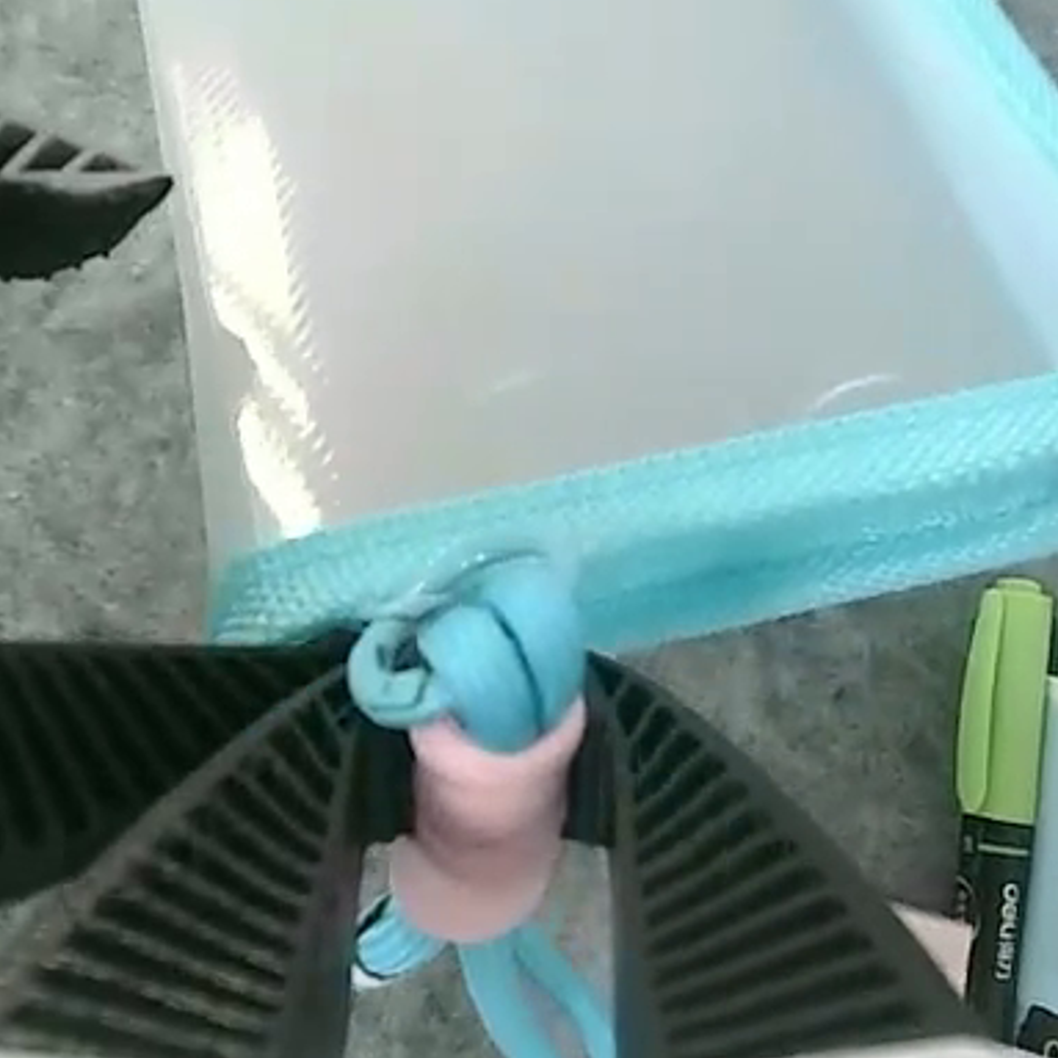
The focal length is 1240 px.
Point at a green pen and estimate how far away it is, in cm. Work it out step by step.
Position in the image: (1012, 625)
Edges: (960, 804), (1034, 811)
Span in the image = √((1034 − 960)² + (811 − 804)²) = 74 px
True span ≈ 1.2 cm
Depth = focal length × true span ÷ span in the image = 1240 × 1.2 ÷ 74 = 20.1 cm
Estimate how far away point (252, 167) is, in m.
0.23
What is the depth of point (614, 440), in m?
0.19
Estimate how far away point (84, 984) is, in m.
0.08
